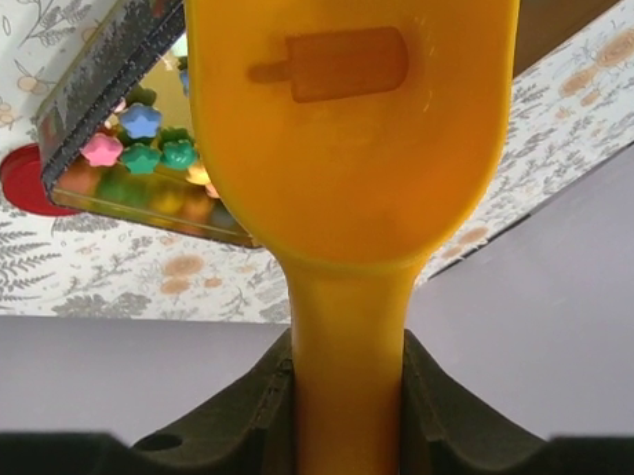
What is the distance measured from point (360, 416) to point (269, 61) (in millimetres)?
69

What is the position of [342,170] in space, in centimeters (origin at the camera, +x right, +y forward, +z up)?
(0.5, 10.3, 1.3)

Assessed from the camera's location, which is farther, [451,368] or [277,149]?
[451,368]

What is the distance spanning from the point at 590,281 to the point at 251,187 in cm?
64.3

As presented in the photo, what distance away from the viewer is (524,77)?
16.75 inches

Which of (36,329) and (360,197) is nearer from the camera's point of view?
(360,197)

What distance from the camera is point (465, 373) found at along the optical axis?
0.738 meters

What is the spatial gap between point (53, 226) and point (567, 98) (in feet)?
1.437

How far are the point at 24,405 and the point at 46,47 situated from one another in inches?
14.62

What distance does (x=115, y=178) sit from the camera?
363 millimetres

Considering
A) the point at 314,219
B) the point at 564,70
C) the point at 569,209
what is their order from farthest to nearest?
1. the point at 569,209
2. the point at 564,70
3. the point at 314,219

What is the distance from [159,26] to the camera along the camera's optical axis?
247mm

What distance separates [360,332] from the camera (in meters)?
0.103

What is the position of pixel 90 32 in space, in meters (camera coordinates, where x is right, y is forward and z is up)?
(-0.117, 0.292, 0.106)

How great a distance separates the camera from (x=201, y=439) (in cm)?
7.0

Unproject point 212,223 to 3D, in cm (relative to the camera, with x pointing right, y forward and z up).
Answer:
(-7.8, 41.9, 1.0)

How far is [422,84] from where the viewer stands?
103 mm

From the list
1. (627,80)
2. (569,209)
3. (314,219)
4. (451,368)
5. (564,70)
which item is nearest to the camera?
(314,219)

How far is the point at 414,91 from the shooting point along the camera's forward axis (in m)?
0.103

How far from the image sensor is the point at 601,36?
0.409m

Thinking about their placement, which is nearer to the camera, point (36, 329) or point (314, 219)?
point (314, 219)

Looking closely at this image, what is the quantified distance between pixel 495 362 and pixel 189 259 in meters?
0.434
